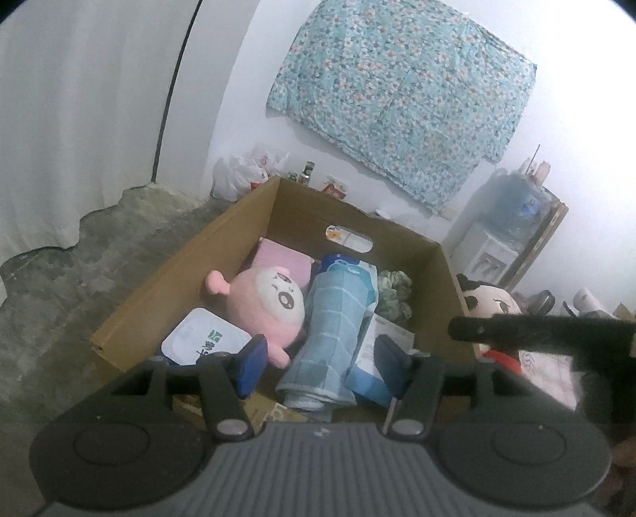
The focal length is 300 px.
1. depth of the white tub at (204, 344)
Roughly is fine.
The white tub at (204, 344) appears at a camera distance of 228 mm.
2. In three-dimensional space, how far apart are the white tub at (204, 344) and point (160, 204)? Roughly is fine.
The estimated distance from point (160, 204) to the white tub at (204, 344) is 1195 mm.
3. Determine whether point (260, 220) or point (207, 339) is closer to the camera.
In the comparison between point (260, 220) and point (207, 339), the closer to the camera is point (207, 339).
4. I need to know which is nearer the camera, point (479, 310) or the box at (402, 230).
Between the box at (402, 230) and point (479, 310), the nearer to the camera turns out to be point (479, 310).
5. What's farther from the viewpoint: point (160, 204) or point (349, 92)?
Ranking point (160, 204) and point (349, 92) by depth, the farther comes out as point (349, 92).
